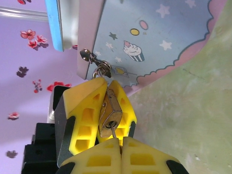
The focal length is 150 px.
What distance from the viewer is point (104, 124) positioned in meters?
0.11

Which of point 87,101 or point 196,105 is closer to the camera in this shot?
point 87,101

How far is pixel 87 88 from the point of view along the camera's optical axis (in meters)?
0.11

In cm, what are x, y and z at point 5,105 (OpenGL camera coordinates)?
(-49.8, -8.4, -66.2)

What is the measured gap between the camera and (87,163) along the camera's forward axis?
6.5 cm

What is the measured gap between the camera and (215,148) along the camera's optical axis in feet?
0.47

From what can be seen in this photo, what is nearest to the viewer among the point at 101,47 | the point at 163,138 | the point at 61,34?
the point at 101,47

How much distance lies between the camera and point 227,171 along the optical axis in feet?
0.44

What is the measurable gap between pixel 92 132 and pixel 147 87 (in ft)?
0.65

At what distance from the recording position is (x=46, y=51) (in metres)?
0.76

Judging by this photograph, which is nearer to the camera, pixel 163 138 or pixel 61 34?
pixel 163 138

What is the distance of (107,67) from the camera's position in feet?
0.47

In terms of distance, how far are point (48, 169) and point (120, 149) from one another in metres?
0.09

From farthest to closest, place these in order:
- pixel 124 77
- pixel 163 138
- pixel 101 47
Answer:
pixel 163 138
pixel 124 77
pixel 101 47

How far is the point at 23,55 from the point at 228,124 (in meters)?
0.84

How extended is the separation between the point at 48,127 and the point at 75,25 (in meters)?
0.20

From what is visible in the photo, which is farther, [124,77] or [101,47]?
[124,77]

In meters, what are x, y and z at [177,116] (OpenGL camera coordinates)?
(0.086, -0.041, -0.202)

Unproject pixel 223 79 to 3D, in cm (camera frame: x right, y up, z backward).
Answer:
(10.3, 0.8, -13.7)

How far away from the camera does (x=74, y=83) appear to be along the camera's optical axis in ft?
2.49

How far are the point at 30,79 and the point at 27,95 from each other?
7.8 cm

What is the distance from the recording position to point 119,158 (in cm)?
6.6

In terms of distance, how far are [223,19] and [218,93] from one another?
71 mm
